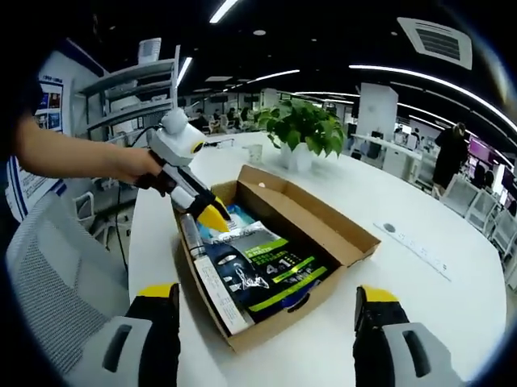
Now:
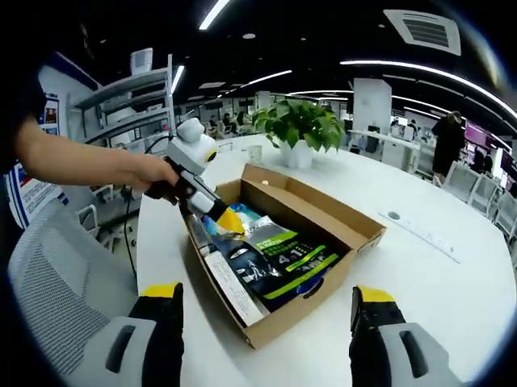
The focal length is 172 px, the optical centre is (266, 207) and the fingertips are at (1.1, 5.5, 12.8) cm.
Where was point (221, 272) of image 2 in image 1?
[209, 278]
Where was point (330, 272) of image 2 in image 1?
[317, 287]
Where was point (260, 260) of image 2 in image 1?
[248, 268]
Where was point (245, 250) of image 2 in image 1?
[234, 256]
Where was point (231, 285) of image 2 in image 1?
[218, 292]
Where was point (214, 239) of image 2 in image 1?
[204, 242]
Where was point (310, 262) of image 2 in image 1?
[298, 274]
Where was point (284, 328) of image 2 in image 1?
[267, 338]
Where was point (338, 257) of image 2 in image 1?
[327, 271]
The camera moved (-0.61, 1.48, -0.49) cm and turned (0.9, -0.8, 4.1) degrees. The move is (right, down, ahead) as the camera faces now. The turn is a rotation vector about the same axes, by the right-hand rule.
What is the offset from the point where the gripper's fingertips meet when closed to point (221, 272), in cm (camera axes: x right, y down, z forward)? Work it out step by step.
Same point in image 1: (209, 278)
Lens distortion: too large to triangulate
Estimated depth: about 19.1 cm
Right of the camera: about -5.4 cm
Down from the camera: about 7.9 cm
From the fingertips = (right, down, depth) - fingertips = (-5.4, 7.9, 19.1) - (1.1, 5.5, 12.8) = (-6.5, 2.4, 6.3) cm
Between the fingers? no
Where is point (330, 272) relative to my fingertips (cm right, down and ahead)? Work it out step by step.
Same point in image 1: (317, 287)
Lens distortion: too large to triangulate
Estimated depth: about 15.5 cm
Right of the camera: about 6.5 cm
Down from the camera: about 6.5 cm
From the fingertips = (right, down, depth) - fingertips = (6.5, 6.5, 15.5) - (1.1, 5.5, 12.8) = (5.4, 1.0, 2.7) cm
Between the fingers? no
